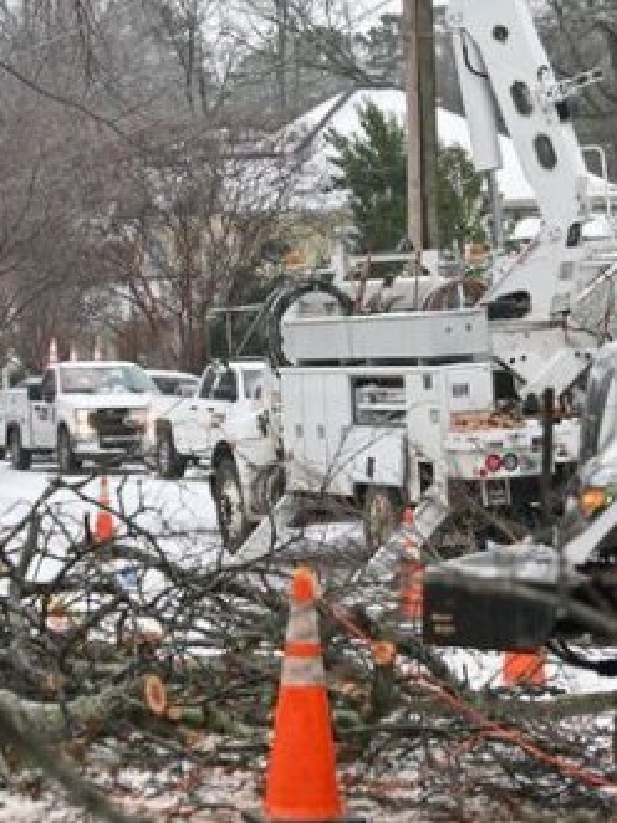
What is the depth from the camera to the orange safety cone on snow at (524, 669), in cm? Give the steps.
Edges: (501, 669), (546, 670)
Actual size parallel to the image plane ≈ 17.7 cm
Apparent size = √((546 − 501)² + (670 − 669)²) = 45 px
Focal length ≈ 3560 px
Distance = focal length × actual size ÷ apparent size = 3560 × 17.7 ÷ 45 = 1400.3 cm
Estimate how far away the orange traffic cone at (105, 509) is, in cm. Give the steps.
Edges: (104, 475), (104, 543)
Actual size parallel to the image plane ≈ 34.1 cm
Apparent size = 543 − 475 = 68 px
Distance = focal length × actual size ÷ apparent size = 3560 × 34.1 ÷ 68 = 1785.2 cm
